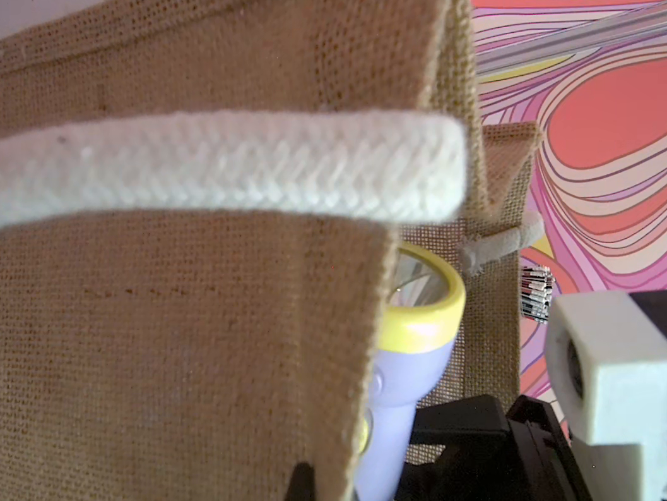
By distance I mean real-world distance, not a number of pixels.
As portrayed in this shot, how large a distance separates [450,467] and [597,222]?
2.417 ft

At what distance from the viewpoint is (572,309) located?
0.138 meters

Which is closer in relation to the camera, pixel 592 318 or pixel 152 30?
pixel 152 30

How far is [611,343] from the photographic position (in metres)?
0.123

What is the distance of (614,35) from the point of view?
0.769m

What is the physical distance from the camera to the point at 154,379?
113mm

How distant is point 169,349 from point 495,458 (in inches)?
5.95

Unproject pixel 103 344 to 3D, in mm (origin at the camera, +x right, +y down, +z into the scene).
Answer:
(-68, 26, 121)

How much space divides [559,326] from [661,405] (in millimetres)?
31

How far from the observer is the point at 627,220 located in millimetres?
760

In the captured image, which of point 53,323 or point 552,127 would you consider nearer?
point 53,323

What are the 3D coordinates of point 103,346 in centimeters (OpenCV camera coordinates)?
(-6.8, 2.6, 12.1)

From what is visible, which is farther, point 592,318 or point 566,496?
point 566,496

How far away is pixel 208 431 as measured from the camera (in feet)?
0.350

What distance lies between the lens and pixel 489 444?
0.188m

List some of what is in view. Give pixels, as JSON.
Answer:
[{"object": "lilac flashlight", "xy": [389, 389]}]

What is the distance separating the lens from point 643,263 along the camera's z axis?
744 mm
